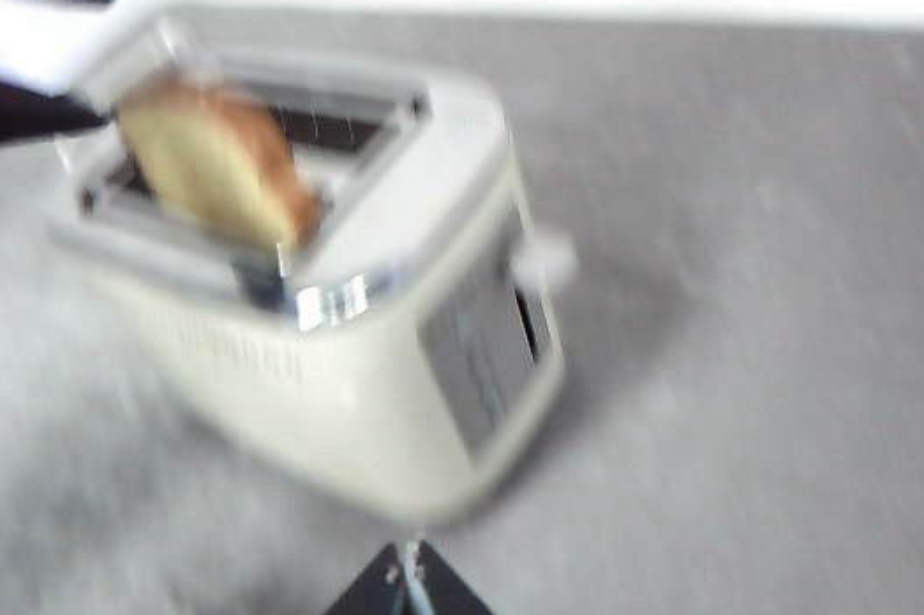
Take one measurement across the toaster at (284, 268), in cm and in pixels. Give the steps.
Real size ≈ 26.6 cm
Edge pixels: (51, 219), (555, 325)
Size in pixels = √((555 − 51)² + (325 − 219)²) = 515 px
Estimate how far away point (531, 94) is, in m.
0.661
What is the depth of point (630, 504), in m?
0.417
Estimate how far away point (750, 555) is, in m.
0.383
